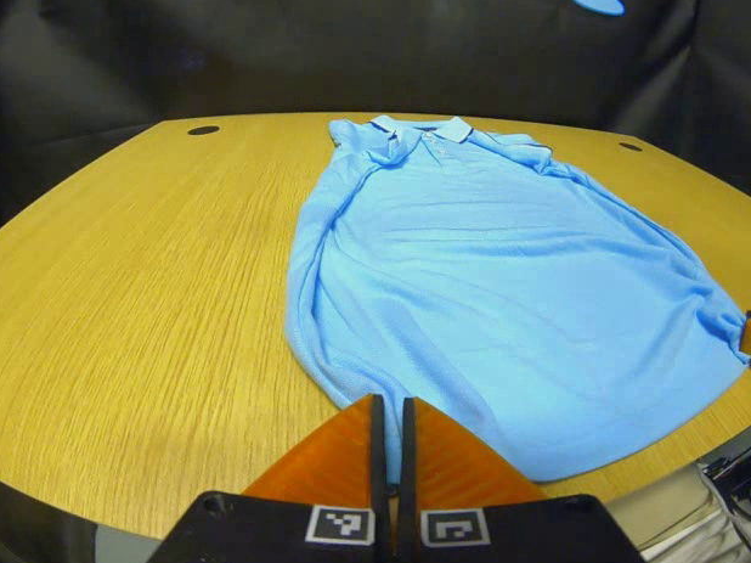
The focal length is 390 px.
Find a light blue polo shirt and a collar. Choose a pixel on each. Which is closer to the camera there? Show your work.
Light blue polo shirt: at (495, 297), depth ≈ 22.6 cm
Collar: at (452, 129), depth ≈ 54.2 cm
Compare the depths: 22.6 < 54.2
Closer to the camera: light blue polo shirt
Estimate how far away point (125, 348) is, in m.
0.165
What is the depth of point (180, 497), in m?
0.103
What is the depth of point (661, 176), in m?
0.503
